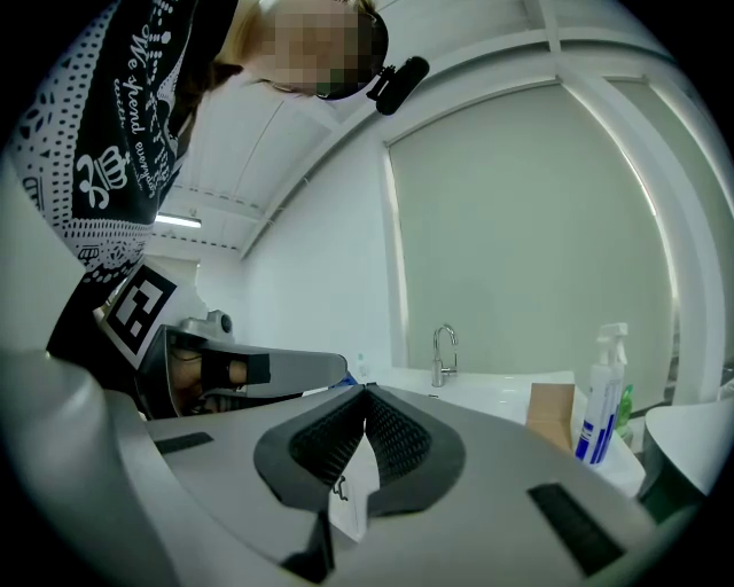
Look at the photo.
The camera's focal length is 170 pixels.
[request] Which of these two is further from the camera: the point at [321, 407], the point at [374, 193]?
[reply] The point at [374, 193]
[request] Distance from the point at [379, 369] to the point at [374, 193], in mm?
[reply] 1057 millimetres
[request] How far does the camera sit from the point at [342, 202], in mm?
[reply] 1176 millimetres
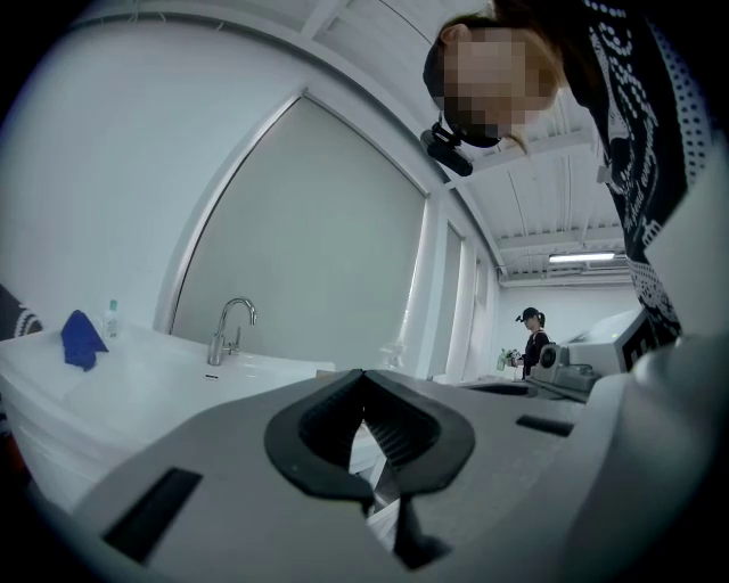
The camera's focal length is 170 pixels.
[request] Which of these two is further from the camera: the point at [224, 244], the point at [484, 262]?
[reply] The point at [484, 262]
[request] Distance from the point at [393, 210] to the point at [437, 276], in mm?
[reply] 730 millimetres
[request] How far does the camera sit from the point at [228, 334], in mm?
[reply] 671 millimetres
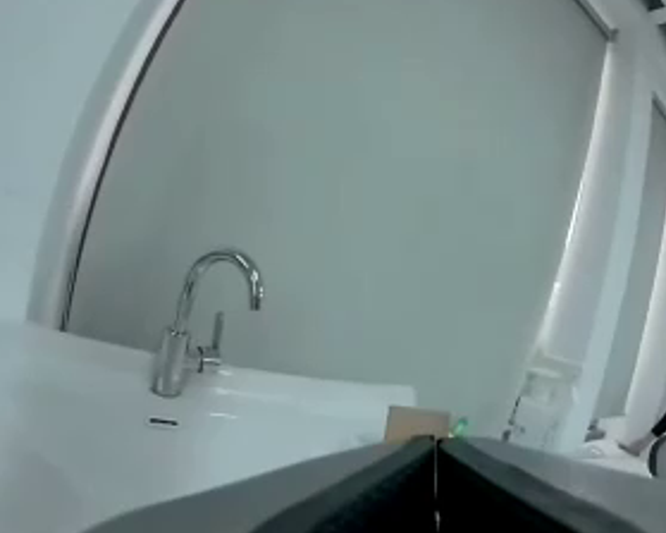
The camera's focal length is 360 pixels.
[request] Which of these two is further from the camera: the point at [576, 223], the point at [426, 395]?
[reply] The point at [576, 223]
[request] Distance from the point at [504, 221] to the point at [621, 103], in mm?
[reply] 905 millimetres
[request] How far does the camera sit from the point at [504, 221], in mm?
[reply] 1138 millimetres
